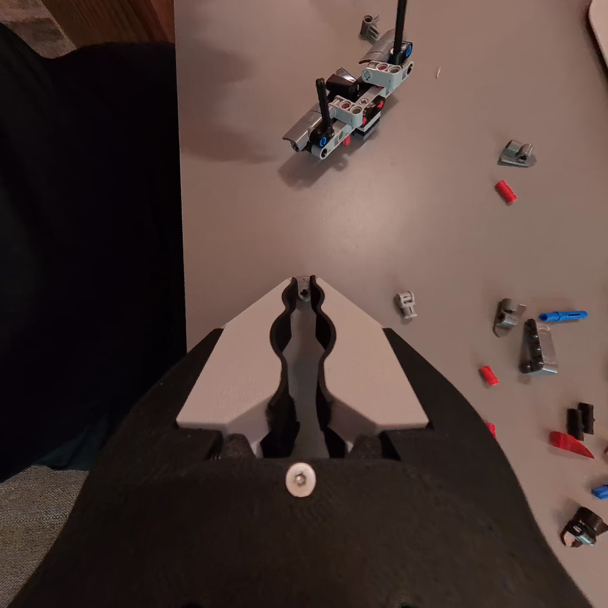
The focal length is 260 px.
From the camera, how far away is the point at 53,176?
140 mm

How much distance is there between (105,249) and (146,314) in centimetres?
5.2

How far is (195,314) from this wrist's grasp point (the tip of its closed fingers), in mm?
70

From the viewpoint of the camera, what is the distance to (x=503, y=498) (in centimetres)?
5.1

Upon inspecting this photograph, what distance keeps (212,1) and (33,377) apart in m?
0.287

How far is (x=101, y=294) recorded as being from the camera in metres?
0.164

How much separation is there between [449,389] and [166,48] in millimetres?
291

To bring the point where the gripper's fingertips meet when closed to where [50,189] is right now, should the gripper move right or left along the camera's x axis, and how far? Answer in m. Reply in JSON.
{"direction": "left", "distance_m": 0.137}

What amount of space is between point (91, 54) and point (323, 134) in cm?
24.5

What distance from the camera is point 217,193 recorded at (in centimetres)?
16.8

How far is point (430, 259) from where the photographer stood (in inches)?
6.30

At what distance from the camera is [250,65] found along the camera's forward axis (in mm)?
184

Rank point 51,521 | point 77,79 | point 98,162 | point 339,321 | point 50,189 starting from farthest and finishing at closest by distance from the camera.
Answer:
point 51,521 → point 77,79 → point 98,162 → point 50,189 → point 339,321

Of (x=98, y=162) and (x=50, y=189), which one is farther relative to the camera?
(x=98, y=162)

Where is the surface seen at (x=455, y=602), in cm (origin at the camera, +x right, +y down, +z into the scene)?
(2.2, 4.3, 3.7)

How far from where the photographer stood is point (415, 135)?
175mm

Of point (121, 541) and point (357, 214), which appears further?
point (357, 214)

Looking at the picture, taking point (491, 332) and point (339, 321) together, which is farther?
point (491, 332)

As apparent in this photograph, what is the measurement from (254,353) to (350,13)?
0.860 ft

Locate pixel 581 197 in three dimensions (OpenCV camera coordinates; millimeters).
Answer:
(181, -69, 166)

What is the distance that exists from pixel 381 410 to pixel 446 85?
0.752 feet

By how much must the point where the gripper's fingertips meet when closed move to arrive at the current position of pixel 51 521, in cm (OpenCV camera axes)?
(-79.2, 69.7, 64.6)

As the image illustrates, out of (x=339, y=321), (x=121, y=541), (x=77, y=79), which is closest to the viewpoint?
(x=121, y=541)

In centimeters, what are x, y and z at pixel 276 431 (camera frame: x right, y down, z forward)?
(-1.6, 7.1, 14.3)

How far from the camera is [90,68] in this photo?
0.674 ft

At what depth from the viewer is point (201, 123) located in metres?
0.176

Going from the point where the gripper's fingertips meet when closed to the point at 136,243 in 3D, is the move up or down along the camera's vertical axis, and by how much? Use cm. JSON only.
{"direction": "up", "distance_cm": 2.8}
